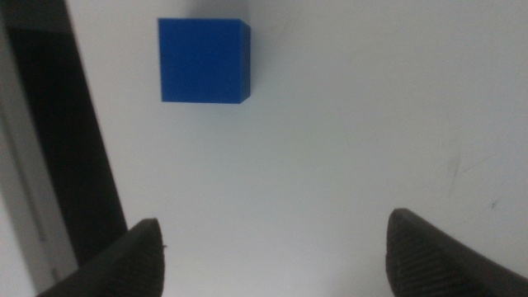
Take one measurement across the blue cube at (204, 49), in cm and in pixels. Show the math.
Actual size ~ 4.8 cm
Edges: (204, 18), (204, 102)
Size in pixels = 102 - 18 = 84 px
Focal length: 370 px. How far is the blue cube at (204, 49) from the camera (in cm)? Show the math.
Depth = focal length * actual size / size in pixels = 370 * 4.8 / 84 = 21.1 cm
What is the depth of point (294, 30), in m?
0.26
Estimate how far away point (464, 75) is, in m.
0.25
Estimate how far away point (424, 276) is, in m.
0.10
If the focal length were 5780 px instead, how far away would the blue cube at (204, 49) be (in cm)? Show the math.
Depth = focal length * actual size / size in pixels = 5780 * 4.8 / 84 = 330.3 cm
